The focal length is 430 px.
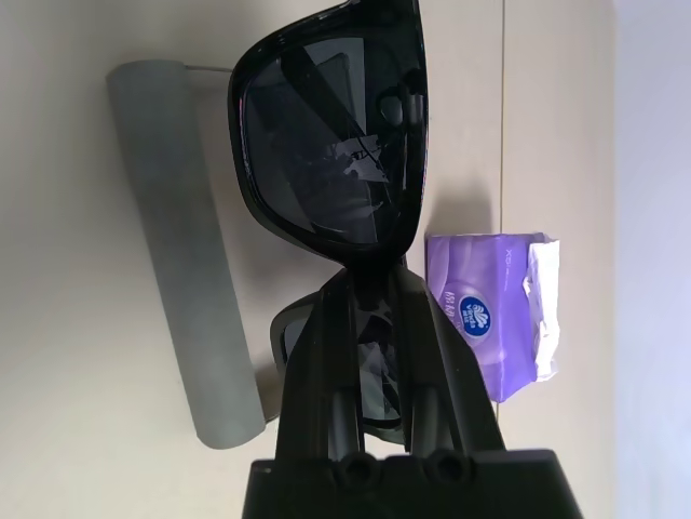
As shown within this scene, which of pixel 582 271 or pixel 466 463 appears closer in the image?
pixel 466 463

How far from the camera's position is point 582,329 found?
0.672 m

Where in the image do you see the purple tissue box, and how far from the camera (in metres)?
(469, 296), 0.306 metres

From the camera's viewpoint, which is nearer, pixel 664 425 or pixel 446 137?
pixel 446 137

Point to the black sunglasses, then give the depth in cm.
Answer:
(329, 140), 10.8 cm

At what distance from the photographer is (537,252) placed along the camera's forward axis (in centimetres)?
30.8

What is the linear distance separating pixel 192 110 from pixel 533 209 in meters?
0.454

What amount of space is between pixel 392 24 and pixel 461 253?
0.233 m

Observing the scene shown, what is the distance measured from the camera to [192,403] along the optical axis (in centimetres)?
18.6

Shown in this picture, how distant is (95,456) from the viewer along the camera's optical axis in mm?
164

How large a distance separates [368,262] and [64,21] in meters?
0.151

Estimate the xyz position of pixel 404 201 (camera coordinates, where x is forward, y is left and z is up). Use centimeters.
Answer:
(10.7, -1.6, 1.4)

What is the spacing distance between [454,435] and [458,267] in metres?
0.249

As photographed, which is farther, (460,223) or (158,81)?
(460,223)

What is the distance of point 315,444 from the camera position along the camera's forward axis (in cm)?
7.1

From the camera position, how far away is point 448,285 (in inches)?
12.49

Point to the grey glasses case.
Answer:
(177, 248)

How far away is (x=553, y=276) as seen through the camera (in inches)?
12.32

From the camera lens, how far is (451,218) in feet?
1.209

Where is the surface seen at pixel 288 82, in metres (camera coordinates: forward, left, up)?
(0.107, 0.013, 0.045)
